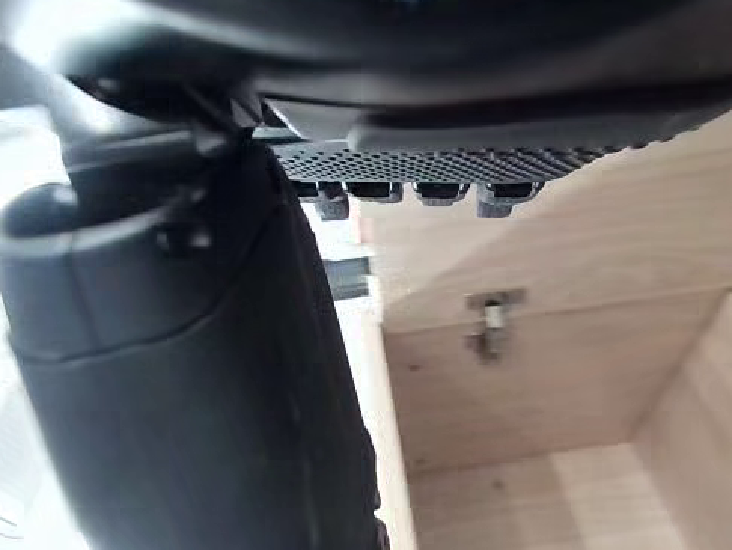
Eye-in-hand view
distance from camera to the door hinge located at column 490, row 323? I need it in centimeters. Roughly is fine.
43 cm
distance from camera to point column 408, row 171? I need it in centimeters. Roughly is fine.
9 cm
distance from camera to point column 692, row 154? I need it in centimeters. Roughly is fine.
35 cm
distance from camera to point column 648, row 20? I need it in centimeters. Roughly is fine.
5 cm
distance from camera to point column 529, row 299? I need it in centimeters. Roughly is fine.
42 cm
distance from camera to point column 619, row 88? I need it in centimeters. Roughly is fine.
5 cm
